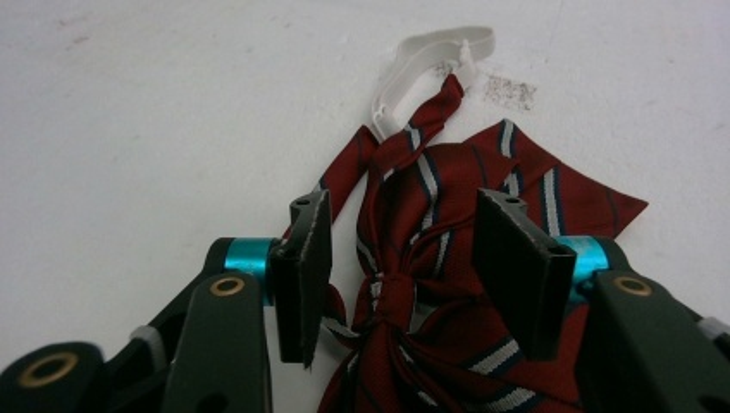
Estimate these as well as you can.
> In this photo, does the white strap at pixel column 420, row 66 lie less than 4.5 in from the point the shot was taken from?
No.
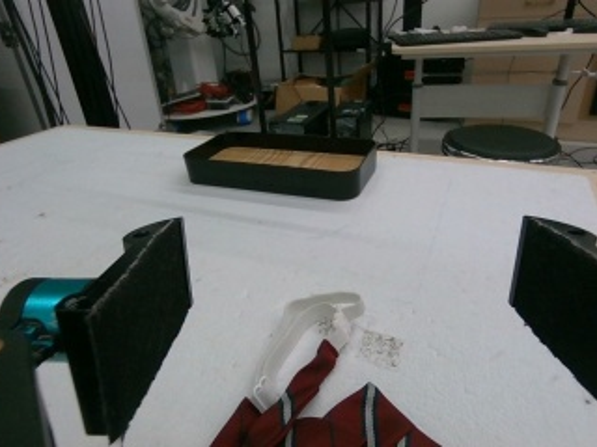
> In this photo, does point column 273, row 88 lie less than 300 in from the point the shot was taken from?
Yes.
